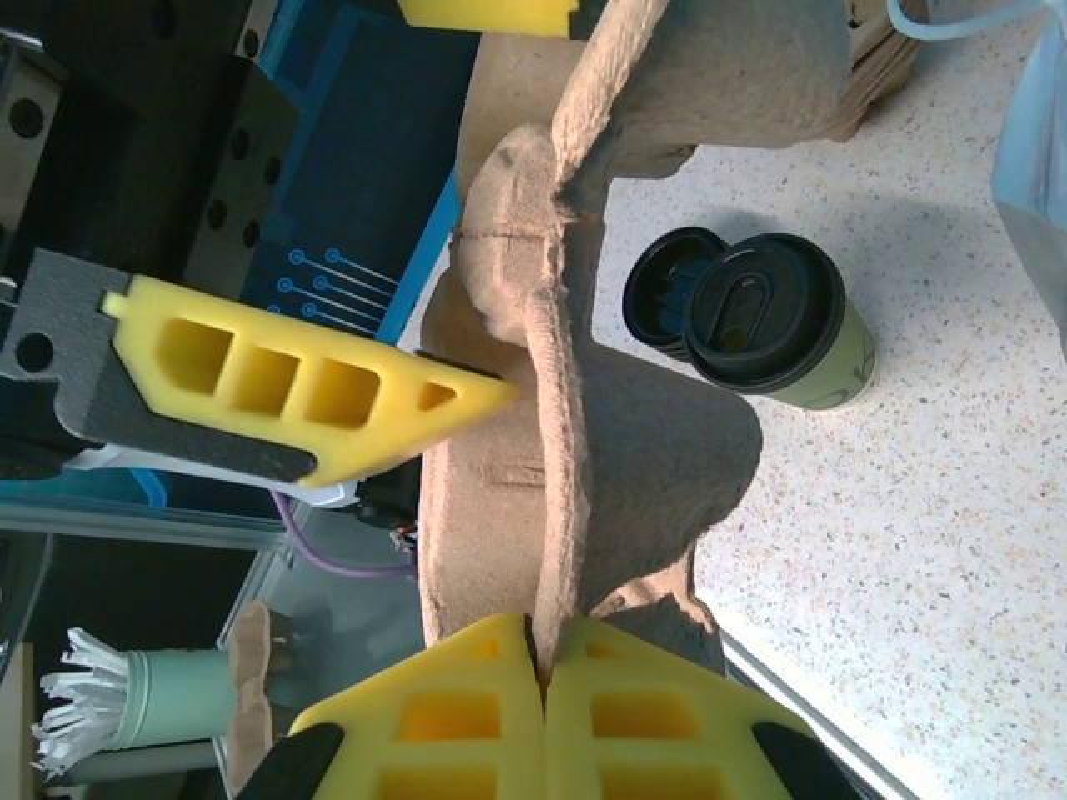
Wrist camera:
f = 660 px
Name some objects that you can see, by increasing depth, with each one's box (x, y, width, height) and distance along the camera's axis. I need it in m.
- green cup with black lid: [682, 233, 195, 179]; 0.331 m
- black plastic lid: [622, 227, 107, 133]; 0.488 m
- light green cup: [108, 650, 129, 100]; 0.755 m

